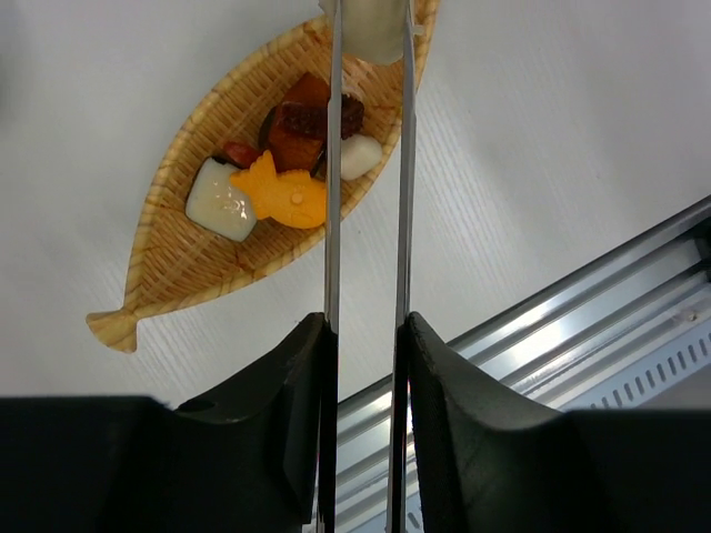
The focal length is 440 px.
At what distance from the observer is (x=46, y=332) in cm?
28.9

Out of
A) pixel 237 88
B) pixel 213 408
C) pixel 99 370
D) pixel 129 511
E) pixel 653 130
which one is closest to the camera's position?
pixel 129 511

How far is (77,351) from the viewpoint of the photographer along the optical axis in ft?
0.967

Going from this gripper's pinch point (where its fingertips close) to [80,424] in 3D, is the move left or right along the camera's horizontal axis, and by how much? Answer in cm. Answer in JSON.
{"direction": "left", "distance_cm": 2.3}

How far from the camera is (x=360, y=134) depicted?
0.883 feet

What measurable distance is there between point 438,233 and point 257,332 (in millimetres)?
149

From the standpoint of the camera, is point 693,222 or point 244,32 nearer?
point 244,32

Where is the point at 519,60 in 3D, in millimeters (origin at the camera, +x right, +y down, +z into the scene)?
(112, -146, 304)

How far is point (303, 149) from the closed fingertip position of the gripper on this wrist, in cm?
14.8

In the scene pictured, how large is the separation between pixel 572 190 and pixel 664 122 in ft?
0.294

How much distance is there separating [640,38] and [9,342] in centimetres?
49.2

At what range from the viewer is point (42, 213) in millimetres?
276

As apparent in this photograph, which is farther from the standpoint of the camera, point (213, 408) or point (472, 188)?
point (472, 188)

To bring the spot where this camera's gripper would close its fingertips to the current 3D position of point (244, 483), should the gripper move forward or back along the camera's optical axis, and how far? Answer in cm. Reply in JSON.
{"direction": "back", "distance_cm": 10.1}

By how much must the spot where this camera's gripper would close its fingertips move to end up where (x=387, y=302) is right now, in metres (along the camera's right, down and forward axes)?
(0.018, 0.007, 0.172)

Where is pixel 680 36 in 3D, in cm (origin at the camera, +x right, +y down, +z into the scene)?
(23.7, -17.2, 31.9)

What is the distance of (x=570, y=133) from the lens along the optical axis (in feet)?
1.048

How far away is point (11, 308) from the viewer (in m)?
0.283

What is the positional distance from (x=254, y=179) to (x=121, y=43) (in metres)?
0.126

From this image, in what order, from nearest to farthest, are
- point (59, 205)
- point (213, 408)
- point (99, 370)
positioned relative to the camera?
point (213, 408) < point (59, 205) < point (99, 370)

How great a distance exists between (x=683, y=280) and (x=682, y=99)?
0.144 meters

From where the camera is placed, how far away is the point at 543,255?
33.4 centimetres

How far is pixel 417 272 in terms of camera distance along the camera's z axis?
321 mm

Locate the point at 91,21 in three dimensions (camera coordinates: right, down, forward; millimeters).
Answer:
(-164, -149, 261)

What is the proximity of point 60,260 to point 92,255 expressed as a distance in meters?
0.020

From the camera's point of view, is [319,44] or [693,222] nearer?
[319,44]

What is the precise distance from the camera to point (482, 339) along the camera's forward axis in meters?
0.338
